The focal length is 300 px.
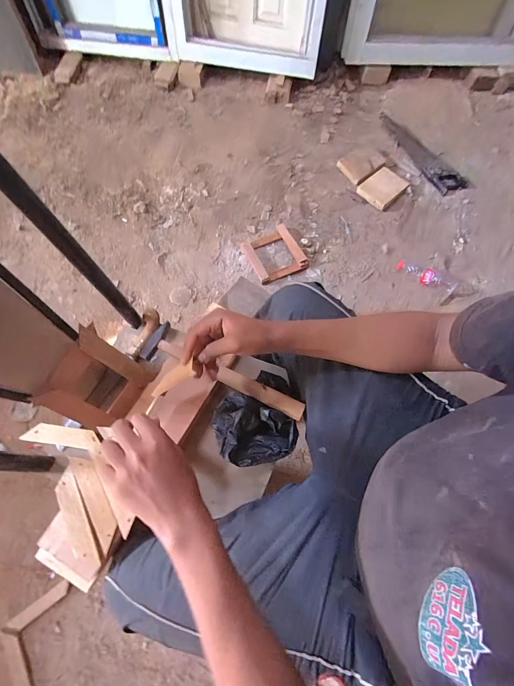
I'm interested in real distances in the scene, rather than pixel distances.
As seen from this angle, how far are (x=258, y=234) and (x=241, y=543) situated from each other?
4.016 ft

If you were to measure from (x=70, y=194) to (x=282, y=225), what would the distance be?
0.99 m

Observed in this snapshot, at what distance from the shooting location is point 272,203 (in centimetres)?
146.9

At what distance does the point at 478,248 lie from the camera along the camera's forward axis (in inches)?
51.20

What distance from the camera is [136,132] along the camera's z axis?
1.78 m

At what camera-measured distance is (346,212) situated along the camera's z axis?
54.13 inches

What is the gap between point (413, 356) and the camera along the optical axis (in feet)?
1.40

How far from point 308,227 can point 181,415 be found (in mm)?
1126

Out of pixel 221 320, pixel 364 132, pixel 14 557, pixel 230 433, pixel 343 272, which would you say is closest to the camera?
pixel 221 320

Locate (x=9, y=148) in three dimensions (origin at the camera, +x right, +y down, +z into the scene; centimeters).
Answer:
(-128.8, -98.9, 166.4)

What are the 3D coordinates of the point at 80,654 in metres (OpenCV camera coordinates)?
(-0.477, 0.840, 0.720)

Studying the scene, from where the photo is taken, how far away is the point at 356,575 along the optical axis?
35.7 centimetres

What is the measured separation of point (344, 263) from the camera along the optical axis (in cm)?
128.9

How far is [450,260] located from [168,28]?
6.357 ft

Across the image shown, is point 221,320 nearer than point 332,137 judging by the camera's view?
Yes

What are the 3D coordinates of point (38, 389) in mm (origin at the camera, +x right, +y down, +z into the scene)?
(-369, 83, 497)

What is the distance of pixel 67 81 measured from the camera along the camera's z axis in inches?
74.23

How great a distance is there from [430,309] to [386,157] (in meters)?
0.78

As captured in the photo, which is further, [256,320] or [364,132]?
[364,132]

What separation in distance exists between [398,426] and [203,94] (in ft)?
6.87

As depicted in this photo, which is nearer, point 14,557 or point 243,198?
point 14,557

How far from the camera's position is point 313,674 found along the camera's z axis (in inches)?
13.48

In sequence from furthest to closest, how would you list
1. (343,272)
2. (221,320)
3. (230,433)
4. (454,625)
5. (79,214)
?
1. (79,214)
2. (343,272)
3. (230,433)
4. (221,320)
5. (454,625)
